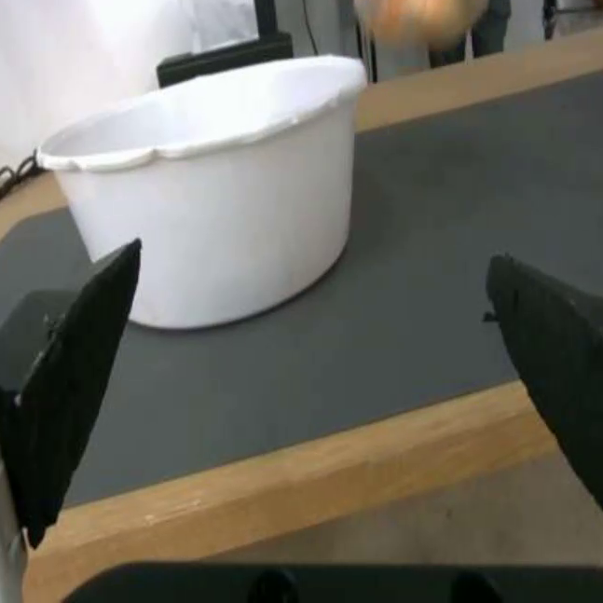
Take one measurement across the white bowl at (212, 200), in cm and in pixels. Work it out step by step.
True size ≈ 17.4 cm
Opposite edges: (84, 243), (353, 153)
Size in the image = √((353 − 84)² + (243 − 153)²) = 284 px
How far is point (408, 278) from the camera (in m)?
0.281
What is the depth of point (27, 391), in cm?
7.7
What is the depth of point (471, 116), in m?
0.515
